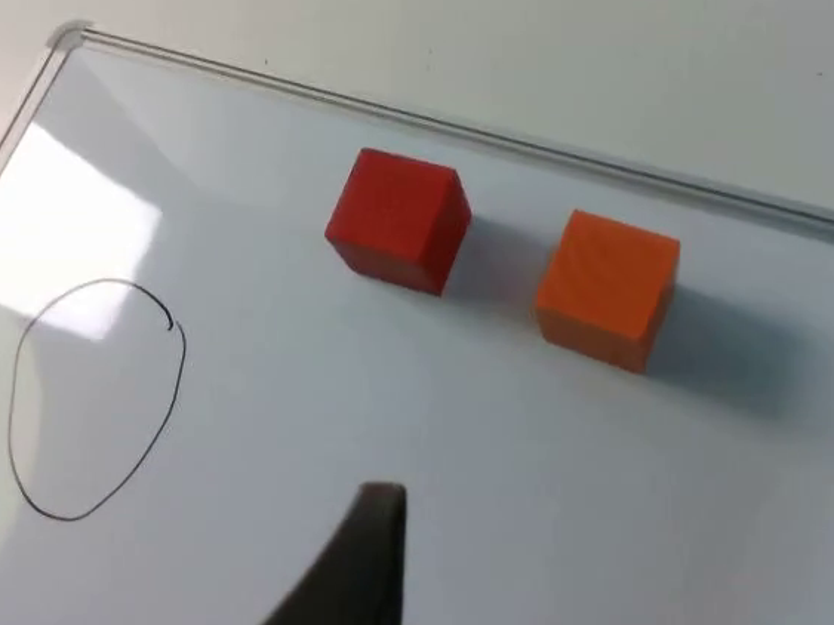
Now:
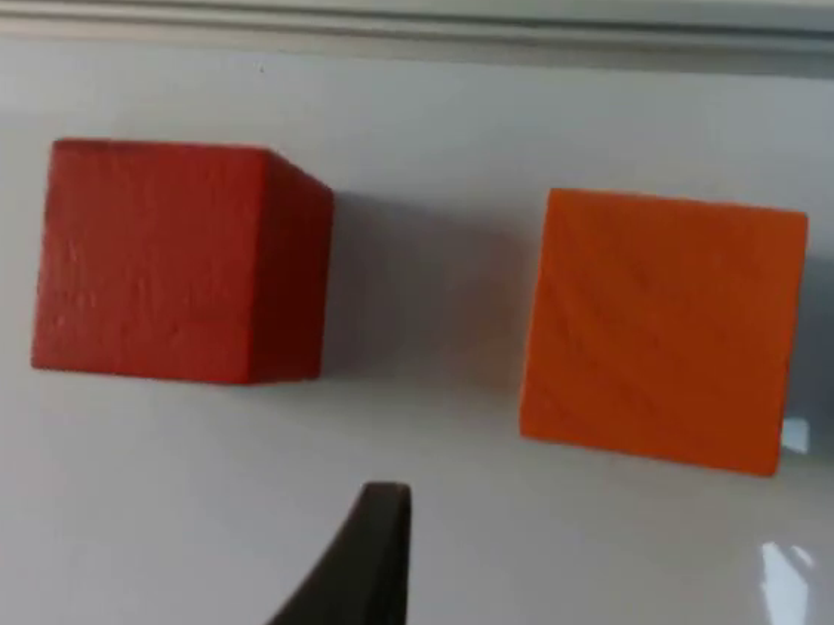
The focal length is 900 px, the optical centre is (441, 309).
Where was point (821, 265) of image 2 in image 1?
[700, 300]
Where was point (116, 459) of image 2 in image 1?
[323, 317]
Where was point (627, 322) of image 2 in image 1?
[592, 268]
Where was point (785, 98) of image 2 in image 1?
[702, 221]
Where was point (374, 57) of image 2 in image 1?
[510, 159]
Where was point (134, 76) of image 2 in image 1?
[389, 141]
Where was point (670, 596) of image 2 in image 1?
[586, 440]
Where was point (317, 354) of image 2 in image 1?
[442, 286]
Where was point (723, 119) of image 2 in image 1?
[670, 224]
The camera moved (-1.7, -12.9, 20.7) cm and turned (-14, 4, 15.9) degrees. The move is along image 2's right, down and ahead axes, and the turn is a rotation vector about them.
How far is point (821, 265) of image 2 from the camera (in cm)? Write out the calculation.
In image 1: (700, 300)
Lens distortion: small
Corrected for the turn = (700, 300) rotated by (14, -4, -15.9) degrees = (600, 15)
Shift in y = 15 - 265 = -250 px
Pixels from centre = 15 - 309 = -294 px
Depth = (focal length · move down - pixels from centre · move ahead) / shift = (900 · (-12.9) - (-294) · 20.7) / (-250) = (-11610 - (-6085.8)) / (-250) = -5524.2 / (-250) = 22.1 cm
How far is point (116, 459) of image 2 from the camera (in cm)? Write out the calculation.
In image 1: (323, 317)
Lens distortion: small
Corrected for the turn = (323, 317) rotated by (14, -4, -15.9) degrees = (231, 137)
Shift in y = 137 - 459 = -322 px
Pixels from centre = 137 - 309 = -172 px
Depth = (focal length · move down - pixels from centre · move ahead) / shift = (900 · (-12.9) - (-172) · 20.7) / (-322) = (-11610 - (-3560.4)) / (-322) = -8049.6 / (-322) = 25.0 cm
